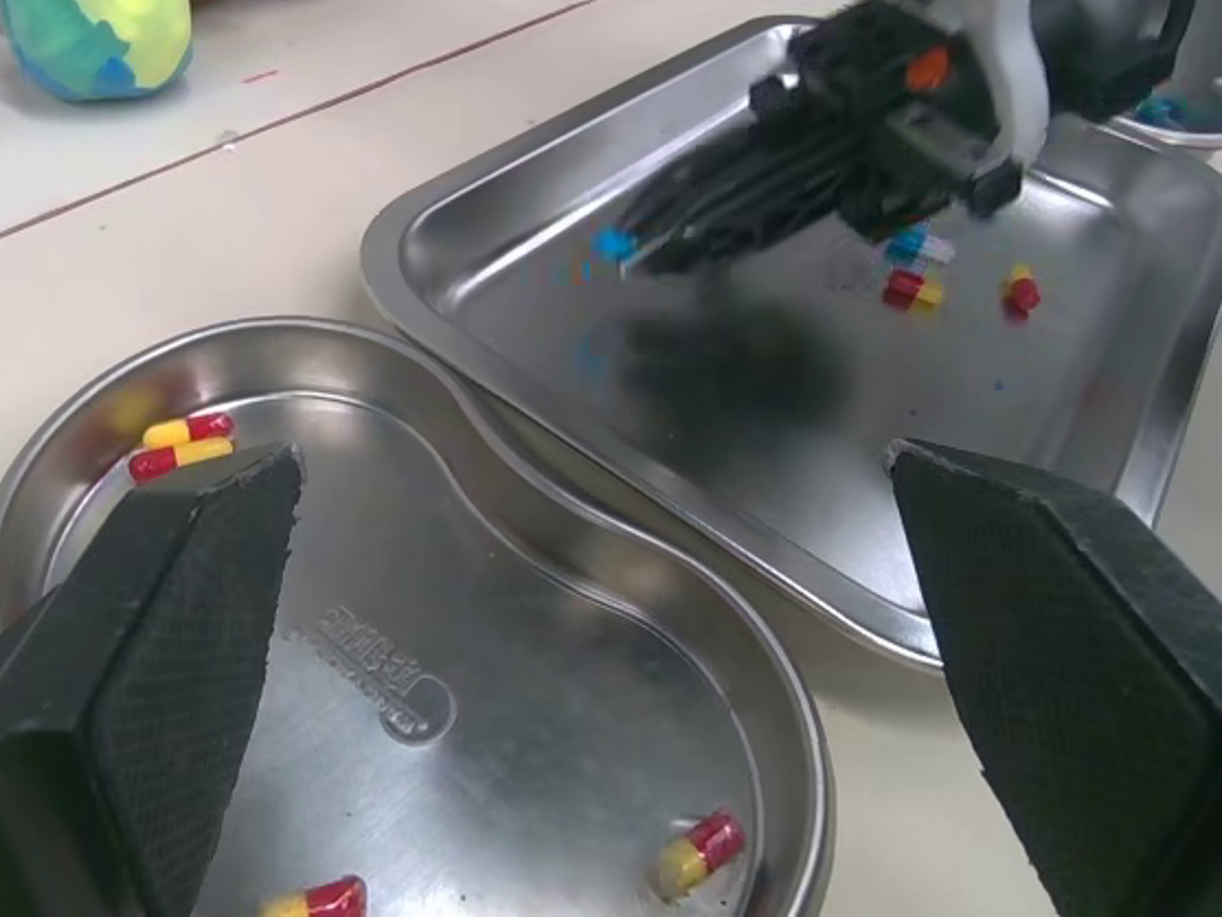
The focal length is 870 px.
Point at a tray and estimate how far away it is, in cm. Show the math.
Location: (747, 395)
Opposite edges: (417, 191), (1174, 452)
Span in the image = √((1174 − 417)² + (452 − 191)²) = 801 px
Real span ≈ 21.6 cm
Distance from the camera = focal length × real span / span in the image = 870 × 21.6 / 801 = 23.5 cm
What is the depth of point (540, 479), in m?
0.189
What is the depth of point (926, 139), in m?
0.223
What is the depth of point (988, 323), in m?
0.282
